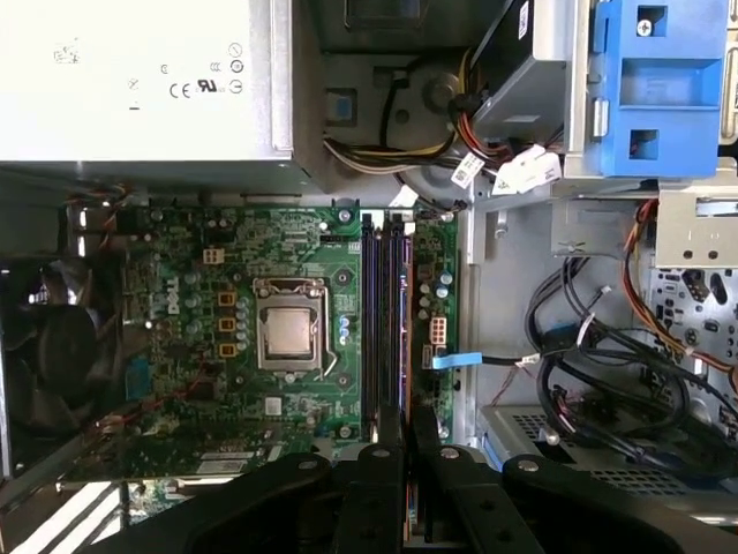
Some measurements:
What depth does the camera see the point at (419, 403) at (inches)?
about 13 in
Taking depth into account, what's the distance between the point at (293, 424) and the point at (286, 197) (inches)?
about 6 in
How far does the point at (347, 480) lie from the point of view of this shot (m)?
about 0.11 m
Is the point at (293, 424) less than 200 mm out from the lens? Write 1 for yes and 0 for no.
0
